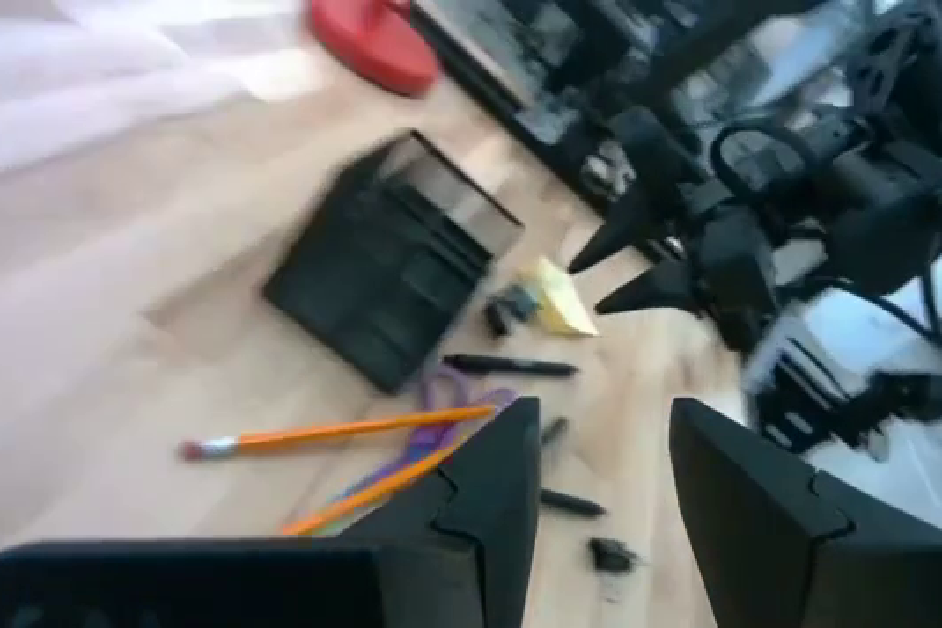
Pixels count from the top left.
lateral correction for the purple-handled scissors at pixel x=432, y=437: left
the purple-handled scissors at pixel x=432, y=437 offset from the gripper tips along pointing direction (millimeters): 182
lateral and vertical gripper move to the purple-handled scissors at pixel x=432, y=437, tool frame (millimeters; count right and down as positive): [-81, 115]
